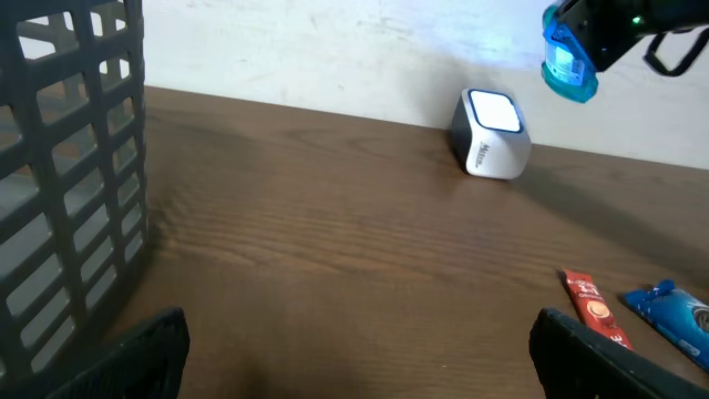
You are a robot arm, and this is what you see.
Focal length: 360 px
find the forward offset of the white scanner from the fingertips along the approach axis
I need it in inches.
About 16 inches
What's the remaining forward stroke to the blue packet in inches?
About 6 inches
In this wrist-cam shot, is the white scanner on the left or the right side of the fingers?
Right
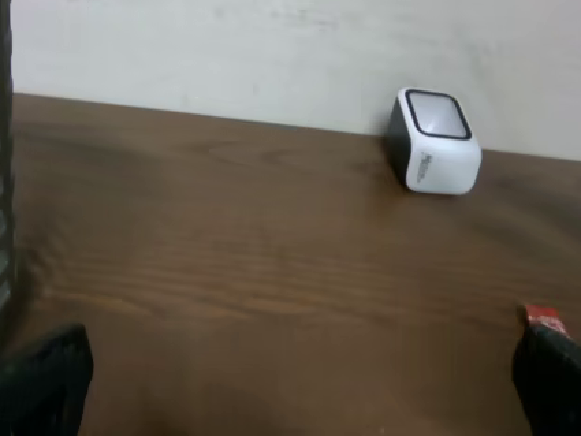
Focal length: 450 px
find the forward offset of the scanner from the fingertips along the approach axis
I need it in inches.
About 16 inches
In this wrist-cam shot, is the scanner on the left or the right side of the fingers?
Right
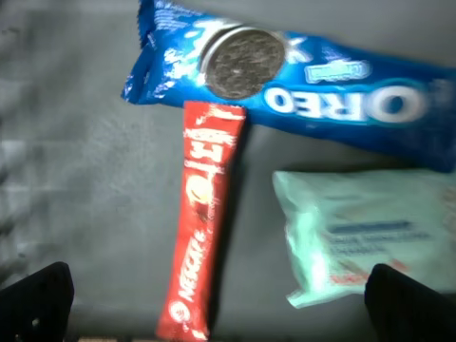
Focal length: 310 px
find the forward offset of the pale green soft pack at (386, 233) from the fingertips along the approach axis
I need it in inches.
About 3 inches
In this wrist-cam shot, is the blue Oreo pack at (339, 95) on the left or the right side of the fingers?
Right
